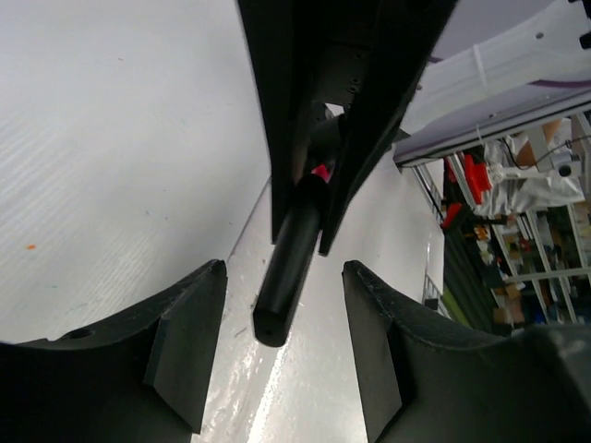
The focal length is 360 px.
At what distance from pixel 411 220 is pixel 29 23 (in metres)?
0.77

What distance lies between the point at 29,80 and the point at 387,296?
0.29 meters

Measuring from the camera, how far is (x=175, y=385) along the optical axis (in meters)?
0.09

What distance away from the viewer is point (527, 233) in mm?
4549

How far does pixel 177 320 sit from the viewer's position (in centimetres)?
9.0

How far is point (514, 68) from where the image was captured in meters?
0.37

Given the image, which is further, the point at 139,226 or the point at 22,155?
the point at 139,226

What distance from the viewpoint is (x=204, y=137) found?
38.0cm

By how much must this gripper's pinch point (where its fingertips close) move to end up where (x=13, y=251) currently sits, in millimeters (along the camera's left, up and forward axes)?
(175, 0, 78)

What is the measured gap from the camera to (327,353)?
0.47m

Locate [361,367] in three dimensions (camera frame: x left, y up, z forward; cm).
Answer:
(-1.9, -4.2, 10.8)

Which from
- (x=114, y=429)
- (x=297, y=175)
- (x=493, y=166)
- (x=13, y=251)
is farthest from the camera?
(x=493, y=166)

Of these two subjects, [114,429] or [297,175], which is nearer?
[114,429]

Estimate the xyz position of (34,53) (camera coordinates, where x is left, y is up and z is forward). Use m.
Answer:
(0.194, 0.128, 0.263)

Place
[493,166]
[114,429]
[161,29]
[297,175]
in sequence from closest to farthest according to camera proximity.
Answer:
[114,429] → [297,175] → [161,29] → [493,166]

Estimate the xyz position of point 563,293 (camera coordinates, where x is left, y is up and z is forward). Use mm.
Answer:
(-3463, -877, 4660)

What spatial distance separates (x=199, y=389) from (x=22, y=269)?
0.620 ft

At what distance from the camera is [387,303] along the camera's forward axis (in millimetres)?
94

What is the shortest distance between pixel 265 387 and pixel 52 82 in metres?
0.33

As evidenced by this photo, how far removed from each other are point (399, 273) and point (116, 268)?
57.1cm

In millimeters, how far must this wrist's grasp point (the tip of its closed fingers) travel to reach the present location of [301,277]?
19

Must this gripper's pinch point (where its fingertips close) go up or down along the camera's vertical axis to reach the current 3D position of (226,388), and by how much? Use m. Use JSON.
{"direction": "down", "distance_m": 0.134}

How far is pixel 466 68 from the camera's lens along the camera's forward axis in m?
0.39

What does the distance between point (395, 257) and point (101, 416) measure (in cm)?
70.5

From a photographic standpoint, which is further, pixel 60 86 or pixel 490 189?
pixel 490 189

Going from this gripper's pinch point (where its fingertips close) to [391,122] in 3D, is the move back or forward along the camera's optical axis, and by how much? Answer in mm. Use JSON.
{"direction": "back", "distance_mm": 18}

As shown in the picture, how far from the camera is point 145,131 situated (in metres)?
0.32
